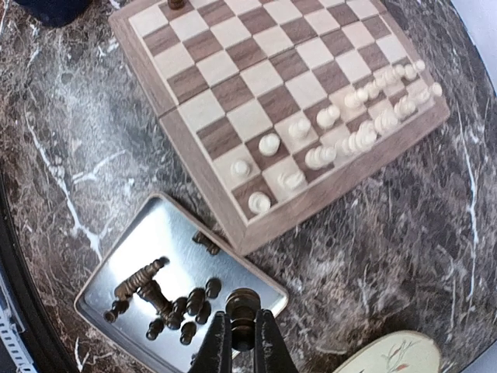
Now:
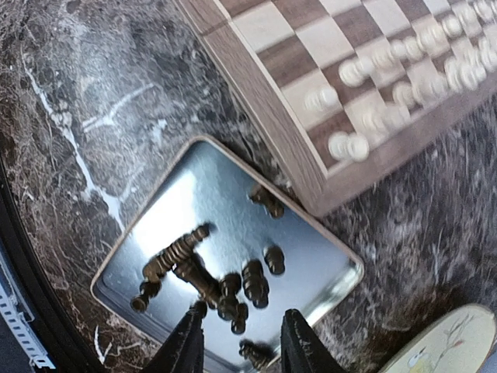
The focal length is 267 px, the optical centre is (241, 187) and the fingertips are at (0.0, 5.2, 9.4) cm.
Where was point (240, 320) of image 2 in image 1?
[188, 334]
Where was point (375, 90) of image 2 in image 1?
[289, 157]
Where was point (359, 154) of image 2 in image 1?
[263, 211]
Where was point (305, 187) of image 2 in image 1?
[231, 233]
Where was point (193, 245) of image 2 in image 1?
[152, 273]
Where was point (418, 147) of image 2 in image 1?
[330, 199]
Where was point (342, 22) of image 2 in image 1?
[265, 102]
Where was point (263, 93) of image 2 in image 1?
[200, 163]
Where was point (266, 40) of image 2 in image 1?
[204, 122]
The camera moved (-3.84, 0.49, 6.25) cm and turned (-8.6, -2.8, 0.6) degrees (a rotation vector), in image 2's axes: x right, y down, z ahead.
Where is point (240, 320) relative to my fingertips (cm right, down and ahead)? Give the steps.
Same point in image 1: (188, 334)
Lens distortion: too large to triangulate
Estimated depth ≈ 19.9 cm
Right of the camera ≈ -0.1 cm
Down from the camera ≈ 10.8 cm
From the fingertips = (right, down, depth) - fingertips = (-0.1, 10.8, 19.9) - (0.0, 5.2, 9.4) = (-0.1, 5.6, 10.5) cm
Would the fingertips close on that exact spot? no
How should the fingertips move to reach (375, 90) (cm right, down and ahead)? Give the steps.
Same point in image 1: (289, 157)
Lens distortion: too large to triangulate
Estimated depth ≈ 15.7 cm
Right of the camera ≈ 9.1 cm
Down from the camera ≈ -6.5 cm
From the fingertips = (right, down, depth) - fingertips = (9.1, -6.5, 15.7) - (0.0, 5.2, 9.4) = (9.1, -11.7, 6.3) cm
Would the fingertips close on that exact spot? no
